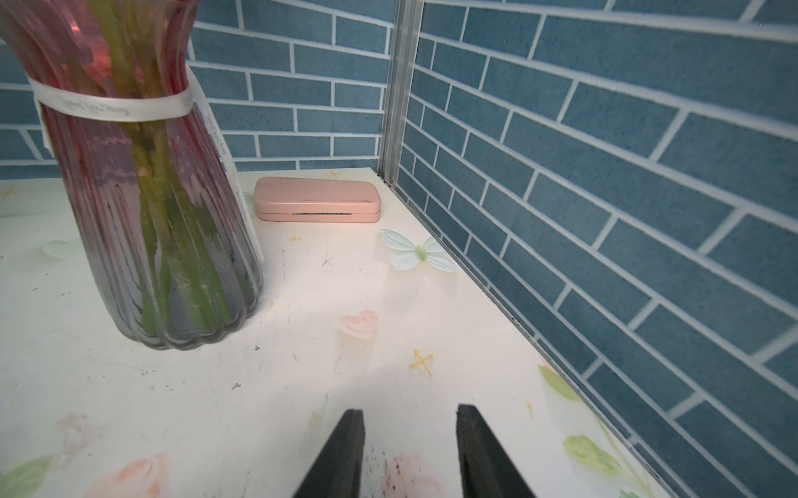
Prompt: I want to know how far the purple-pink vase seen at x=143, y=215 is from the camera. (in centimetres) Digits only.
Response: 16.4

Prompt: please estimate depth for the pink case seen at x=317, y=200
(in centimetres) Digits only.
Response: 38.3

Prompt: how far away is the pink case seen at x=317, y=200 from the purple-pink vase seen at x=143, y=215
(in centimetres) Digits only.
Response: 22.8

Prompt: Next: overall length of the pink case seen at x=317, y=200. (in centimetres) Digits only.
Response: 16.8

